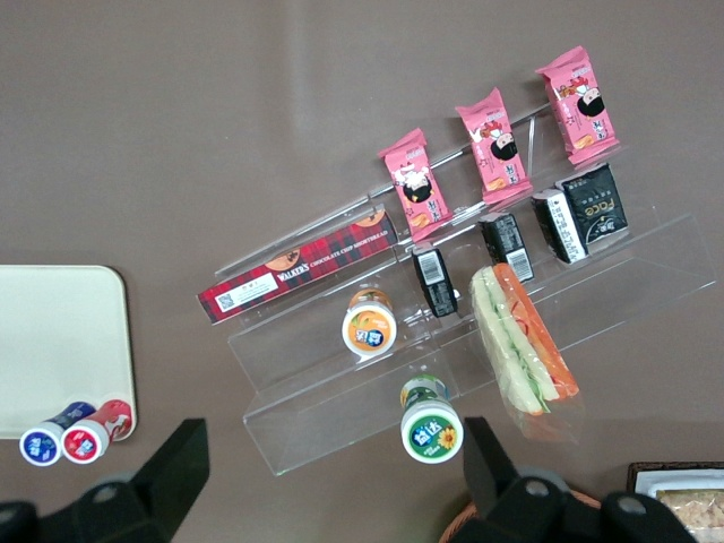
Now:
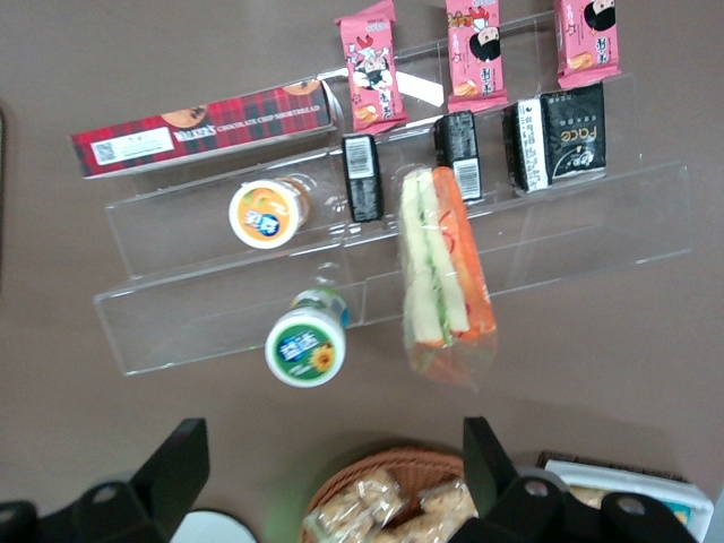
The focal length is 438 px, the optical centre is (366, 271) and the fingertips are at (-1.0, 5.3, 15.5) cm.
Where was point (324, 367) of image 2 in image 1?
[450, 444]
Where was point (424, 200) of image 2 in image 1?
[494, 295]
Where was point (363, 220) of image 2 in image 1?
[444, 314]
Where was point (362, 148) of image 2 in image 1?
[432, 260]
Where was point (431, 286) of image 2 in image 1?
[520, 367]
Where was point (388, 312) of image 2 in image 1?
[478, 382]
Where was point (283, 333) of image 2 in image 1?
[413, 425]
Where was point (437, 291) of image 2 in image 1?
[526, 370]
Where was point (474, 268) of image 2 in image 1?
[548, 344]
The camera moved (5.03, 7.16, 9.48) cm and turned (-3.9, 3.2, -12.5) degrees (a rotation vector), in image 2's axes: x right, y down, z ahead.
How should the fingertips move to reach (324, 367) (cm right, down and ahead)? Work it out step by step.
Same point in image 1: (450, 444)
Lens distortion: small
With the camera's turn undone = (450, 444) rotated by (3.9, -3.2, 12.5) degrees = (388, 420)
Disparity in x = 388 - 324 = 64 px
Pixels from centre = 388 - 366 = 22 px
Depth = (focal length × move right - pixels from centre × move ahead) / disparity = (438 × 5.03 - 22 × 9.48) / 64 = (2203.14 - 208.56) / 64 = 1994.58 / 64 = 31.2 cm
Right of the camera = (x - centre x) × depth / focal length = (324 - 366) × 31.2 / 438 = -3.0 cm
Down from the camera = (y - centre y) × depth / focal length = (367 - 271) × 31.2 / 438 = 6.8 cm
From the fingertips = (right, down, depth) - fingertips = (-3.0, 6.8, 31.2) - (-1.0, 5.3, 15.5) = (-2.0, 1.5, 15.7) cm
Would closing now pinch that exact spot? no
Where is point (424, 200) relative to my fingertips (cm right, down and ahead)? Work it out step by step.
Same point in image 1: (494, 295)
Lens distortion: small
With the camera's turn undone = (494, 295) rotated by (3.9, -3.2, 12.5) degrees = (463, 289)
Disparity in y = 289 - 200 = 89 px
Pixels from centre = 289 - 271 = 18 px
Depth = (focal length × move down - pixels from centre × move ahead) / disparity = (438 × 7.16 - 18 × 9.48) / 89 = (3136.08 - 170.64) / 89 = 2965.44 / 89 = 33.3 cm
Right of the camera = (x - centre x) × depth / focal length = (424 - 366) × 33.3 / 438 = 4.4 cm
Down from the camera = (y - centre y) × depth / focal length = (200 - 271) × 33.3 / 438 = -5.4 cm
From the fingertips = (right, down, depth) - fingertips = (4.4, -5.4, 33.3) - (-1.0, 5.3, 15.5) = (5.4, -10.7, 17.8) cm
Would closing now pinch that exact spot? no
